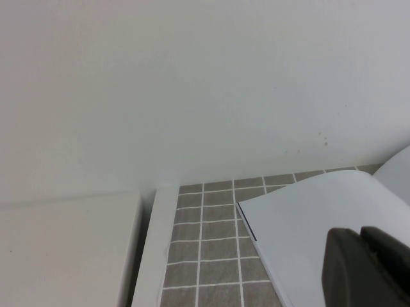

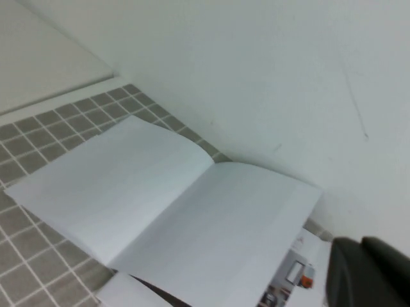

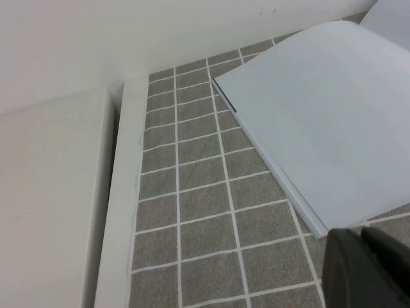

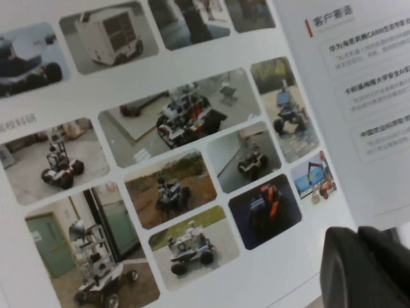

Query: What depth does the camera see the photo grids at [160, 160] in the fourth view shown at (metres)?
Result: 0.191 m.
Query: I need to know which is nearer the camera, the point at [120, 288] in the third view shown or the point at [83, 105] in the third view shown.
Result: The point at [120, 288] in the third view shown.
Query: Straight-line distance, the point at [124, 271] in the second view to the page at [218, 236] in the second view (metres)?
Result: 0.134 m.
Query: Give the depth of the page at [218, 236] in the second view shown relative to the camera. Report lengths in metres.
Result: 0.542 m.
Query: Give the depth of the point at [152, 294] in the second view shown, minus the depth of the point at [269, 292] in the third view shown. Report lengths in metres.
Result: 0.228 m.
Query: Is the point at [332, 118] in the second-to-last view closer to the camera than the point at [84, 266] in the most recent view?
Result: No.
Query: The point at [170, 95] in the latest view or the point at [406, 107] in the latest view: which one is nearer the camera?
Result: The point at [170, 95] in the latest view.
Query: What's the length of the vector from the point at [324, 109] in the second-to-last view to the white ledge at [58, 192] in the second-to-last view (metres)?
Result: 0.295 m.
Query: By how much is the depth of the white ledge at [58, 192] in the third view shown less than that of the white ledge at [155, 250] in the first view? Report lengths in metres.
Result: 0.085 m.
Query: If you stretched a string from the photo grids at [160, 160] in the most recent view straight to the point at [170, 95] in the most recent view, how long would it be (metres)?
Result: 0.034 m.
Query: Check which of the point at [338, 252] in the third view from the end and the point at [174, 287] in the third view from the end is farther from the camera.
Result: The point at [174, 287] in the third view from the end.
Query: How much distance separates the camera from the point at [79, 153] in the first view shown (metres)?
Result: 0.592 m.
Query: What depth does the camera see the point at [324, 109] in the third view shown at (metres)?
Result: 0.404 m.
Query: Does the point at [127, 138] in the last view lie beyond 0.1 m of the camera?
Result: Yes.
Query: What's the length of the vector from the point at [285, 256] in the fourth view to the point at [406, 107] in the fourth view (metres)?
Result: 0.128 m.
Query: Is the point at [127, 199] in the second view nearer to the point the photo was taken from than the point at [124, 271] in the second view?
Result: No.
